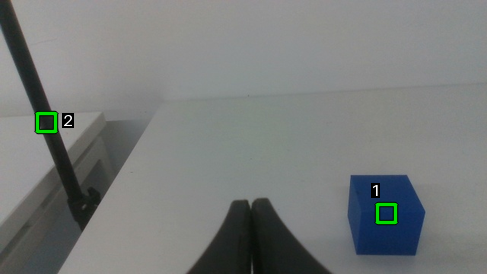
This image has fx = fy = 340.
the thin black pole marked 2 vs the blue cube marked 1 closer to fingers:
the blue cube
